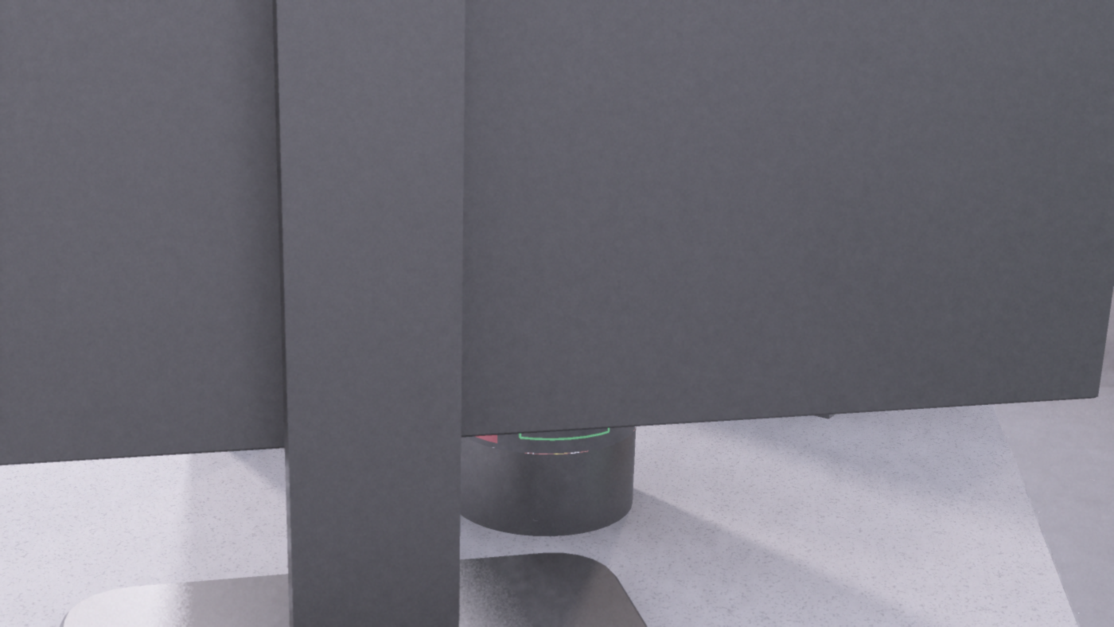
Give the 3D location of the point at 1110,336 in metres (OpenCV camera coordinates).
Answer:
(1.213, 0.050, 3.120)

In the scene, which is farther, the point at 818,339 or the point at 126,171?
the point at 818,339

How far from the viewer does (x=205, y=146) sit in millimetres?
442

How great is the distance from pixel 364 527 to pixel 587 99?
0.517 feet

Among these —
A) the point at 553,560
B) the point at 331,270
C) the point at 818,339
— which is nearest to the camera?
the point at 331,270

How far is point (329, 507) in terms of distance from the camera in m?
0.46

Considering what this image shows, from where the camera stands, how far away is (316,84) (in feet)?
1.37

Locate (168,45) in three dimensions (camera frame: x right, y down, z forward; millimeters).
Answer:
(-118, -81, 431)

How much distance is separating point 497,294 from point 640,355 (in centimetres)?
5.6

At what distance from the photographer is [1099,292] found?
1.755 feet

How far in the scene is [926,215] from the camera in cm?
50.9

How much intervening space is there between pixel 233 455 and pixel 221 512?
7.1 centimetres

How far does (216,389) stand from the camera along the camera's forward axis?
18.28 inches

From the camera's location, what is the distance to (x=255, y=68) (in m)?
0.44

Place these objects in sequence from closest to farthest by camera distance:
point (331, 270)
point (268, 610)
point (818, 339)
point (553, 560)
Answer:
point (331, 270), point (818, 339), point (268, 610), point (553, 560)

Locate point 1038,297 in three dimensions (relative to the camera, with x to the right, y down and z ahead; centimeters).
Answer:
(17.9, -0.6, 52.9)

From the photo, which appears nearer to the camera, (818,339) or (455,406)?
(455,406)

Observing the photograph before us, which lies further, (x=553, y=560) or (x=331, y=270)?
(x=553, y=560)

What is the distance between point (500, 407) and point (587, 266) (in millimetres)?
57

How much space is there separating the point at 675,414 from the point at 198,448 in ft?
0.54

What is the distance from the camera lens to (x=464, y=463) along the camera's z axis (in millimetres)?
657

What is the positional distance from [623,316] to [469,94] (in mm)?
94

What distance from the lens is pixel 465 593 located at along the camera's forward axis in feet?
1.87
